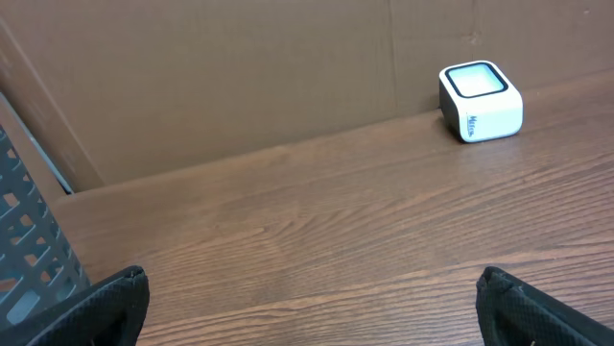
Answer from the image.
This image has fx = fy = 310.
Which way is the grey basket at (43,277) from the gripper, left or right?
Left
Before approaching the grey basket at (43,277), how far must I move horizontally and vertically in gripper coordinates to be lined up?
20.9 cm to the left / 10.8 cm down
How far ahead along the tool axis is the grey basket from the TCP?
Roughly 11.1 cm
